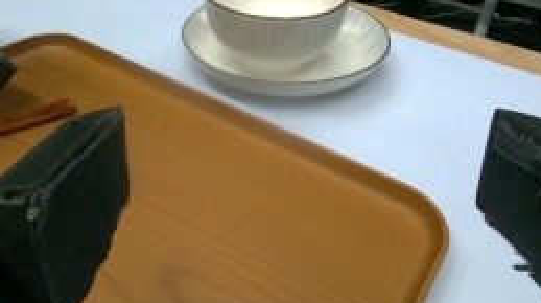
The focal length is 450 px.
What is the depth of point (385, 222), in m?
0.26
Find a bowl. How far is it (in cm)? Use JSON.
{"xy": [276, 5], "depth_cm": 40.6}
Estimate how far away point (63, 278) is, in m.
0.07
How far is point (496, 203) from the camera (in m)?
0.09
